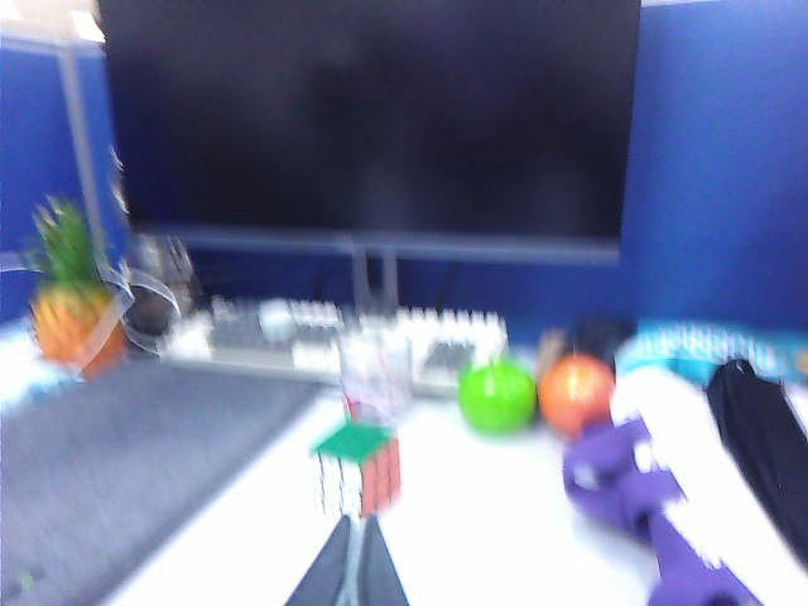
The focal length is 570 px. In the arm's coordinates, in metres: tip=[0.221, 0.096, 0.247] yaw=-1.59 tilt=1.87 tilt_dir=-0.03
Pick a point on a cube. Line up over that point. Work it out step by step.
Cube: at (360, 469)
Where the gripper would land: below the picture
Gap right in the picture ≈ -0.039 m
Gap up in the picture ≈ 0.305 m
Picture right, in the arm's axes = (cos(yaw), sin(yaw)) = (cos(-1.59), sin(-1.59)) = (-0.019, -1.000)
Picture up, in the arm's axes = (-sin(yaw), cos(yaw)) = (1.000, -0.019)
Move = gap right · picture right + gap up · picture up = -0.039 · (-0.019, -1.000) + 0.305 · (1.000, -0.019) = (0.306, 0.033) m
Goal = tip + move = (0.221, 0.096) + (0.306, 0.033) = (0.527, 0.129) m
Distance to move = √(0.306² + 0.033²) = 0.308 m
Lined up before the move (within 0.02 m)? 0.308 ≥ 0.02, so no
